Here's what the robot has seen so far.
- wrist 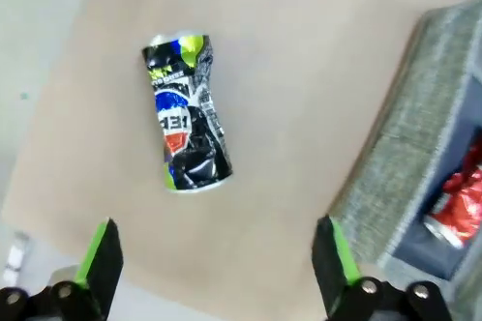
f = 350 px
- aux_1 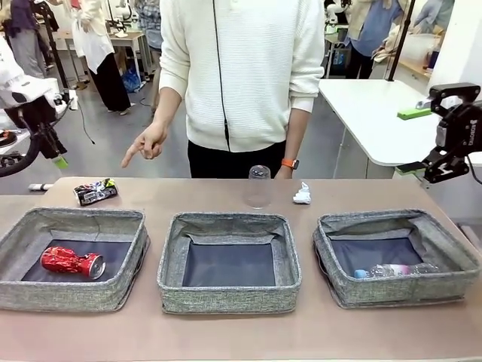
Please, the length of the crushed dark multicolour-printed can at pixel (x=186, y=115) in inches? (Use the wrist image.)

about 4.2 in

